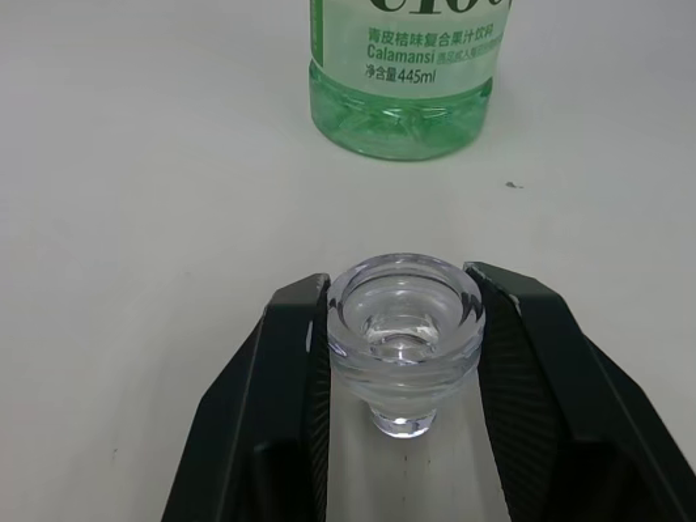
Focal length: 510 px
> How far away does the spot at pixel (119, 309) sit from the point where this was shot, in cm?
11.2 cm
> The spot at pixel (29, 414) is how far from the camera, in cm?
9.5 cm
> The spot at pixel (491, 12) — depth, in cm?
13.9 cm
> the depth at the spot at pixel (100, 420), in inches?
3.7 in
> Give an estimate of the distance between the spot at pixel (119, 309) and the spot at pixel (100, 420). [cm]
2.6 cm
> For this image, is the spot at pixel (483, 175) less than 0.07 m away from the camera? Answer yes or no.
No
